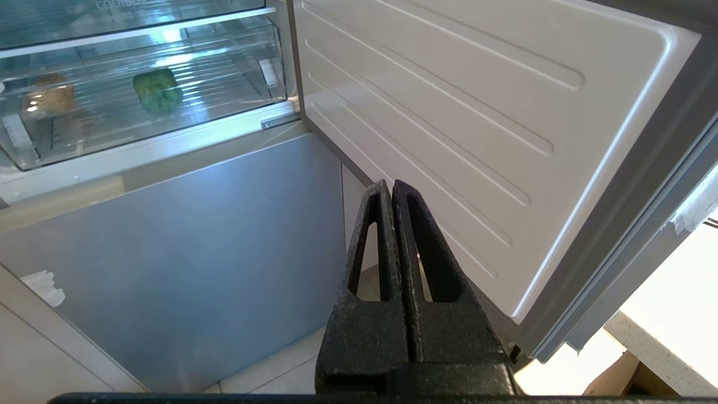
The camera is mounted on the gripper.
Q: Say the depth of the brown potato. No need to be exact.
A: approximately 22 in
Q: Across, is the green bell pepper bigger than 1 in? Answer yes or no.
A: yes
